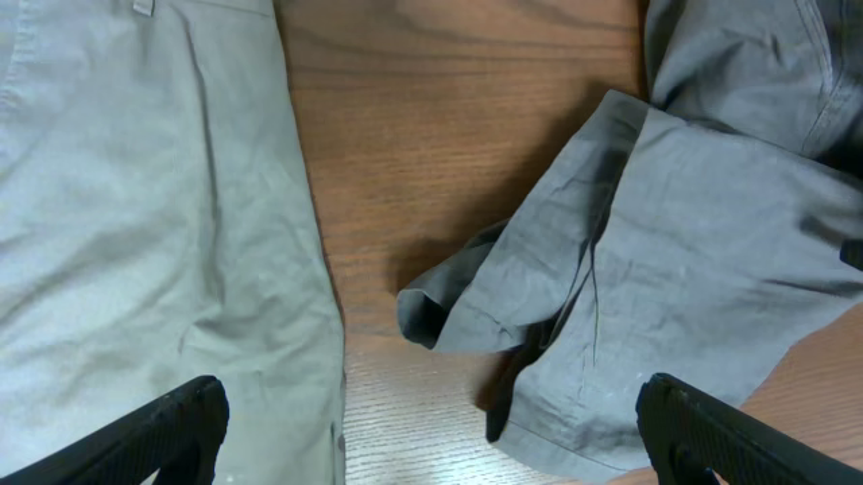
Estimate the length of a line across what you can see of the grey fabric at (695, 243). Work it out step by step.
Actual size ~ 21.5 cm
Endpoints: (573, 137), (802, 336)
Apparent size = sqrt((802 - 573)**2 + (336 - 137)**2) = 303 px
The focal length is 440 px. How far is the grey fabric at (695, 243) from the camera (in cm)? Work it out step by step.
Depth = focal length * actual size / apparent size = 440 * 21.5 / 303 = 31.2 cm
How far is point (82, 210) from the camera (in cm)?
25.6
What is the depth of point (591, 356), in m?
0.29
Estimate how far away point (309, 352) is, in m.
0.29
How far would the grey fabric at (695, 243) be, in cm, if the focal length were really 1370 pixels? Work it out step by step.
Depth = focal length * actual size / apparent size = 1370 * 21.5 / 303 = 97.2 cm
